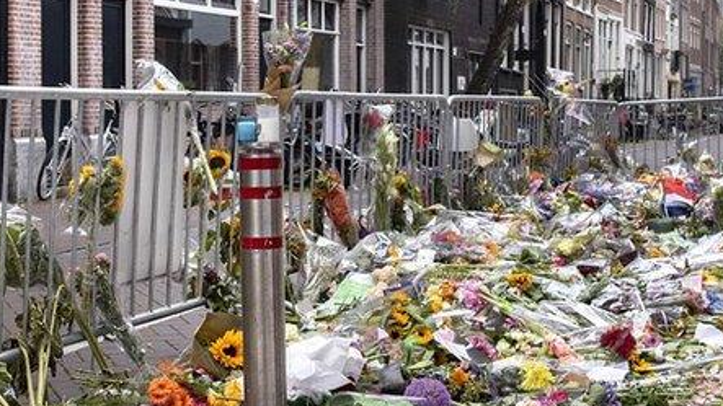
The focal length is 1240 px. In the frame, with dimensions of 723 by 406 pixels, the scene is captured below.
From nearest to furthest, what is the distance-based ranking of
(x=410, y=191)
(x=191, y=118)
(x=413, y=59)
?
(x=191, y=118), (x=410, y=191), (x=413, y=59)

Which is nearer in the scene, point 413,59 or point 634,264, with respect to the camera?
point 634,264

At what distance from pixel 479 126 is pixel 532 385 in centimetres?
676

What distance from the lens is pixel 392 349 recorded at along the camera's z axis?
17.2ft

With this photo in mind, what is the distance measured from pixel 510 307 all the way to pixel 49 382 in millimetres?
2372

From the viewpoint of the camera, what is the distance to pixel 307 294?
693 centimetres

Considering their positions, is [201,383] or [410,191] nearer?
[201,383]

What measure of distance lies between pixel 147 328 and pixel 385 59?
774 inches

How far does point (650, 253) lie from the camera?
27.9 feet

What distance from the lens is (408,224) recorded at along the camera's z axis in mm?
9186

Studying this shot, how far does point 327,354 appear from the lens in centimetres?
464

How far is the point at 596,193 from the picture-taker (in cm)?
1202

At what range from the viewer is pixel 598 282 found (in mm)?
7304

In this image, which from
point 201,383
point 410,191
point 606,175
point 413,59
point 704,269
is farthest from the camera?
point 413,59

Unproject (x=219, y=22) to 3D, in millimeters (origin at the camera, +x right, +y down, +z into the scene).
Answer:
(-2216, -2827, 19187)

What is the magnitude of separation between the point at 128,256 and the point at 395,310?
4.14ft

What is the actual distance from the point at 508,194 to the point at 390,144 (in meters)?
3.12

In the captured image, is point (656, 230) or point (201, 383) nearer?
point (201, 383)

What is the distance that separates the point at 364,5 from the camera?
2487 centimetres

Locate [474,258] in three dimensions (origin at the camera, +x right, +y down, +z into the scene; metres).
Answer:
(0.69, 0.34, 7.76)

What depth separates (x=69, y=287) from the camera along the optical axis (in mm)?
4771

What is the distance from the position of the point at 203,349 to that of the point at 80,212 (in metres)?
0.97

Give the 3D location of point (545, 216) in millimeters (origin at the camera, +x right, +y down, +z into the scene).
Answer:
(1528, 104, 10433)
